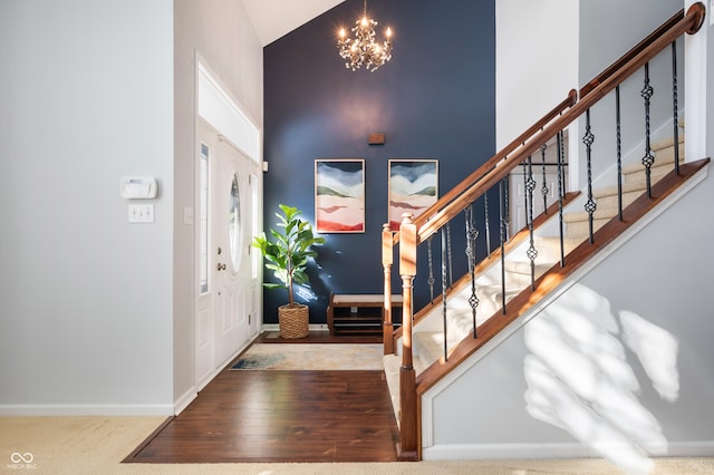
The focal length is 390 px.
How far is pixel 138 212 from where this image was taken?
8.15 feet

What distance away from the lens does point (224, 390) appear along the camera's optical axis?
114 inches

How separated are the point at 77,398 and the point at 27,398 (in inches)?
12.6

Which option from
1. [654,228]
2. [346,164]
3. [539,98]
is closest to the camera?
[654,228]

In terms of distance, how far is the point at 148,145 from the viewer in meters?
2.49

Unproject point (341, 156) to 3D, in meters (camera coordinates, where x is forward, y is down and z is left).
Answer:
(4.92, -1.01, 0.19)

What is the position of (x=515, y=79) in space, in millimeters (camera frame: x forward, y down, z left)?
(4555, -1825, -1838)

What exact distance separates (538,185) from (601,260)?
301 cm

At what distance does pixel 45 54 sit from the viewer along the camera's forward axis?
2480 mm

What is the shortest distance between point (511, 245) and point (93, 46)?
3339 mm

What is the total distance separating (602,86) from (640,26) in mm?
2032

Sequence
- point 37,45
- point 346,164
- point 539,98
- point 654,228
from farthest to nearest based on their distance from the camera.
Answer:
point 346,164 > point 539,98 > point 37,45 > point 654,228

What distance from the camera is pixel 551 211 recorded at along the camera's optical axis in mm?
3379

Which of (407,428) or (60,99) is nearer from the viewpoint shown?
(407,428)

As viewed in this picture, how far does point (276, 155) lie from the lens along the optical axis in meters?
4.91

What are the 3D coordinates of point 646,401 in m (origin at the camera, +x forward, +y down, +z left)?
(1.93, 0.81, -1.42)

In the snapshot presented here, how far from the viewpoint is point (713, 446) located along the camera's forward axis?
194 cm

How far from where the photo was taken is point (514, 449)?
6.38 ft

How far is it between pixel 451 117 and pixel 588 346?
365 cm

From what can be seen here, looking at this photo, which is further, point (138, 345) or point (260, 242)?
point (260, 242)

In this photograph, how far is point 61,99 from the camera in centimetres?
249

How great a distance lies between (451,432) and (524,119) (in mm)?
3609
